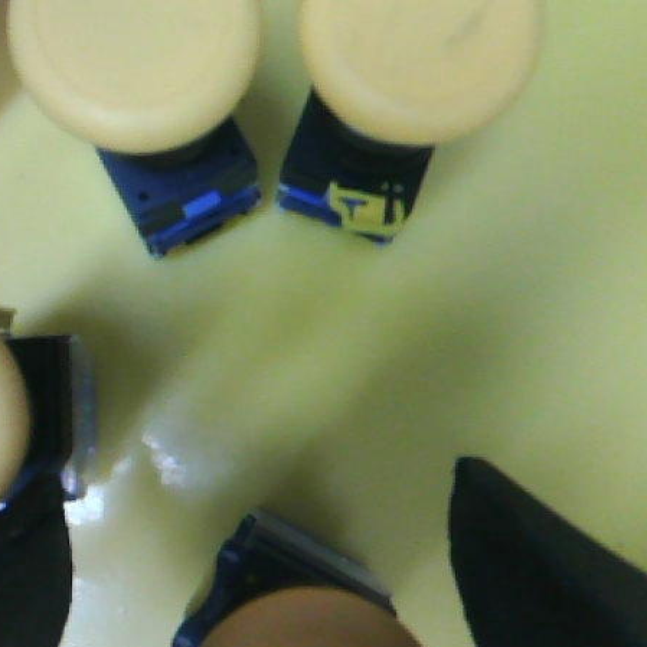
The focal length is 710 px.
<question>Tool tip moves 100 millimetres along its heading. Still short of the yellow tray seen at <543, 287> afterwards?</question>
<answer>no</answer>
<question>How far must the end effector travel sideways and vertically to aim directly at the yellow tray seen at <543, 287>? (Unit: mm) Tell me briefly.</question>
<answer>Jog 71 millimetres to the right and 17 millimetres up.</answer>
